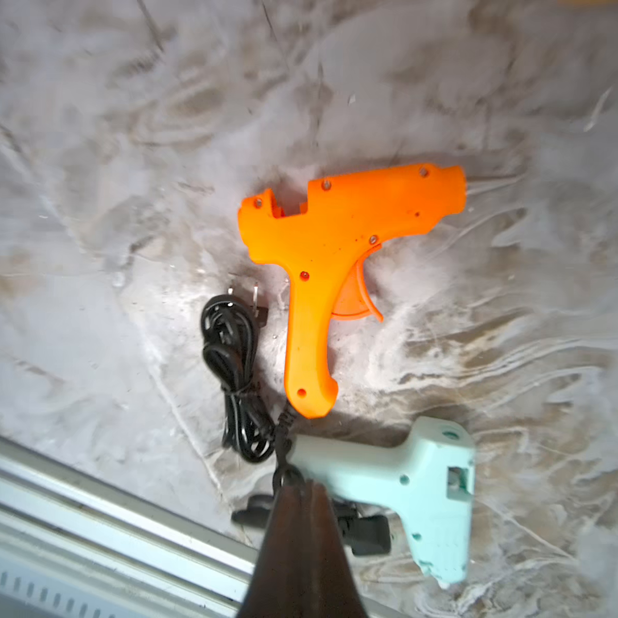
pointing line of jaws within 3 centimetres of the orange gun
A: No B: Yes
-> A: No
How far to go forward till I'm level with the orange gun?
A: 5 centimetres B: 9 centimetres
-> B: 9 centimetres
